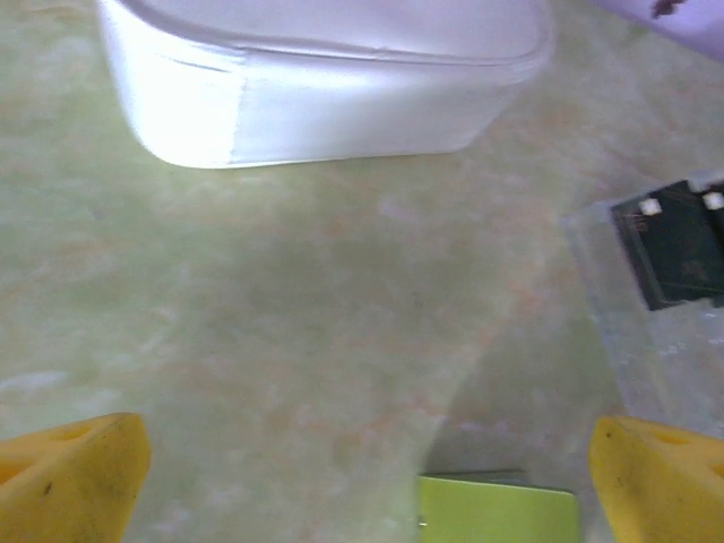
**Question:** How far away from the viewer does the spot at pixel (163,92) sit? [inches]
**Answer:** Approx. 8.0 in

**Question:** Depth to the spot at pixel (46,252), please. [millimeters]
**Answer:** Approx. 218 mm

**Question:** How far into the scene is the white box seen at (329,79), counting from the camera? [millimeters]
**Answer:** Approx. 215 mm

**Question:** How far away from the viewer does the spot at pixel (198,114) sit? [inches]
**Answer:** Approx. 8.5 in

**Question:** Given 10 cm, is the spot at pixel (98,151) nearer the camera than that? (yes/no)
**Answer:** No

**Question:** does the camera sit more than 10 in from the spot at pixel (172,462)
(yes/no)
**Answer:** No

